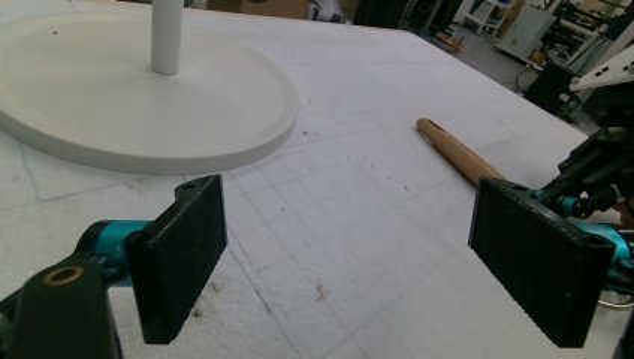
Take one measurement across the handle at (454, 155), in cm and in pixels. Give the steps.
Physical span: about 2.1 cm
Edge pixels: (449, 162), (464, 144)
Apparent span = sqrt((464 - 449)^2 + (162 - 144)^2) = 23 px
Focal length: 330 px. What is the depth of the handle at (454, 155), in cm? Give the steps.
Depth = focal length * physical span / apparent span = 330 * 2.1 / 23 = 30.1 cm
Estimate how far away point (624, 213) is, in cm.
27.5
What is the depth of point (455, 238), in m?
0.221
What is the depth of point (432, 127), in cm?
31.5
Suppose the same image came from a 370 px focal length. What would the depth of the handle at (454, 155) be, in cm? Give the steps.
Depth = focal length * physical span / apparent span = 370 * 2.1 / 23 = 33.8 cm
